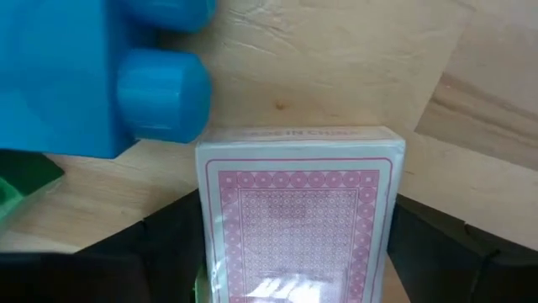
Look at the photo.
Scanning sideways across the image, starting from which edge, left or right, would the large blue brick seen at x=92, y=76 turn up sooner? Left
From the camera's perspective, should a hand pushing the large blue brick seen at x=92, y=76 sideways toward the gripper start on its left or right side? Left
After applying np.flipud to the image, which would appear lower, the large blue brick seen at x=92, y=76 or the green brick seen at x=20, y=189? The large blue brick
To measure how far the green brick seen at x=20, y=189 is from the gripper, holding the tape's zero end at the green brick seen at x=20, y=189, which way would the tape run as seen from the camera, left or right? Right
